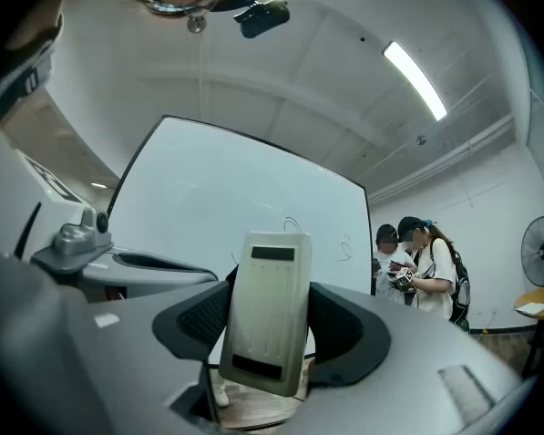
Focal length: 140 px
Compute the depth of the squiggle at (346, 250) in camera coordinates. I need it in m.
Looks like 0.556 metres.
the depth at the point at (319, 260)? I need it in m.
Roughly 0.486 metres from the viewpoint.
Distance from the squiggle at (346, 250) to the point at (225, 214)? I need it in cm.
51.6 centimetres
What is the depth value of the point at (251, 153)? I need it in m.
About 0.489 metres from the camera.
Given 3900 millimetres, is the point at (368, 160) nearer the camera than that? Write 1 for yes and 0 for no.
1
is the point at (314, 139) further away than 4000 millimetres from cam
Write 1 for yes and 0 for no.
0
